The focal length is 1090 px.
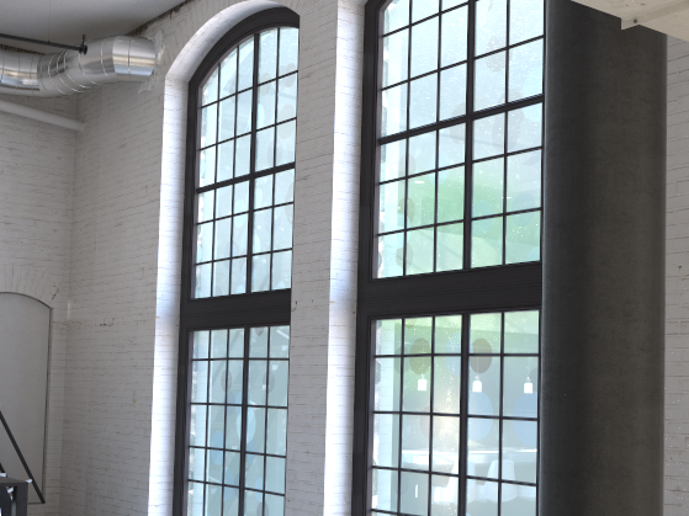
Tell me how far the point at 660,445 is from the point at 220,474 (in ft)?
21.2

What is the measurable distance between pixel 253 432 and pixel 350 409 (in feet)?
5.41

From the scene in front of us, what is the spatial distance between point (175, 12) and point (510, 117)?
15.9 feet

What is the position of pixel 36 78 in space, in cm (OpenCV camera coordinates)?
(-328, -191, 1210)

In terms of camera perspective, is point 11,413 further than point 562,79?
Yes

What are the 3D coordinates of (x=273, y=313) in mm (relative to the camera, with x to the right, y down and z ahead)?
(-623, 490, 9647)

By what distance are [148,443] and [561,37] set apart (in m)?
7.32

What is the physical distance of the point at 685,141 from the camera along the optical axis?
583 cm

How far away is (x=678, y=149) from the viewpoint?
5.87 m

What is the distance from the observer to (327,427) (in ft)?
27.4

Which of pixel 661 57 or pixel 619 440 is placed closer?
pixel 619 440

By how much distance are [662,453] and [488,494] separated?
293 centimetres

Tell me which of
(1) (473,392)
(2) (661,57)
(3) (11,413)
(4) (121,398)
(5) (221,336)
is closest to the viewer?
(2) (661,57)

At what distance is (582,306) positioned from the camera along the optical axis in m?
4.46

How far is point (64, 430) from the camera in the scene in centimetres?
1261

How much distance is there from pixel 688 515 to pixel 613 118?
230 cm

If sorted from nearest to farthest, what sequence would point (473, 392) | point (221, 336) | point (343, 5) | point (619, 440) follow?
1. point (619, 440)
2. point (473, 392)
3. point (343, 5)
4. point (221, 336)

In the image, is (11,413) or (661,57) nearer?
(661,57)

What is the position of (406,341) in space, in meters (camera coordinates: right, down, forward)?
(0.46, 0.63, 8.17)

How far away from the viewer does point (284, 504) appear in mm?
9335

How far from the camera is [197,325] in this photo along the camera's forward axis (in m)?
10.8

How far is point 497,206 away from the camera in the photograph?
295 inches

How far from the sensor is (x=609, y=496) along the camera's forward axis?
4.33 m
